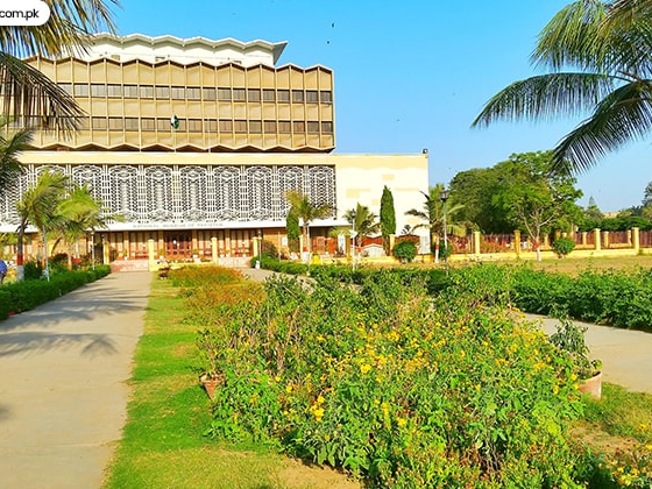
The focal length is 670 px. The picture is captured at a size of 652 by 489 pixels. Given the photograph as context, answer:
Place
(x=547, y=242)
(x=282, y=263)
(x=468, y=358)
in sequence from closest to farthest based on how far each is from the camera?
(x=468, y=358), (x=282, y=263), (x=547, y=242)

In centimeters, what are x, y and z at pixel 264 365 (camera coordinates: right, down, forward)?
(-48, 94, 525)

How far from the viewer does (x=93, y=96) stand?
56511 millimetres

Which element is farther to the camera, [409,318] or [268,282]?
[268,282]

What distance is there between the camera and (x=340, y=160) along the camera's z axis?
53838mm

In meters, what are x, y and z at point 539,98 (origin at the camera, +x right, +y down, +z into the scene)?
(3.98, -2.72, 12.28)

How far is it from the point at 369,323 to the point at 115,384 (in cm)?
278

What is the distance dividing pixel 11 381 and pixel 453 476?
18.8 feet

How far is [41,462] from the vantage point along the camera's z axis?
178 inches

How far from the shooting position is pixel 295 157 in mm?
53322

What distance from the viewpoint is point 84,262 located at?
40.1 m

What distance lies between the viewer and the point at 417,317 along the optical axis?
6.56 metres

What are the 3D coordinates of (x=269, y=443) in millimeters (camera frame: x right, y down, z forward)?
(-385, 1360, 4585)

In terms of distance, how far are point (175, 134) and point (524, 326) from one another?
54.6 metres

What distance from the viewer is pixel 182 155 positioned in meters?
51.4

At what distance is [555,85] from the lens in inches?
477

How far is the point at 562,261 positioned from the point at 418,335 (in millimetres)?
38721

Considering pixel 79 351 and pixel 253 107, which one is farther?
pixel 253 107

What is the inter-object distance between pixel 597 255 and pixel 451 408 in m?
47.2

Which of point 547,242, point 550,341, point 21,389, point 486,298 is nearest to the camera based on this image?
point 550,341

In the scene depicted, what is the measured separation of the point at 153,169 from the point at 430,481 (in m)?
50.1

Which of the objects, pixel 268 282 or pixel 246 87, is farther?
pixel 246 87

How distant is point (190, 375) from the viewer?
7.35 meters
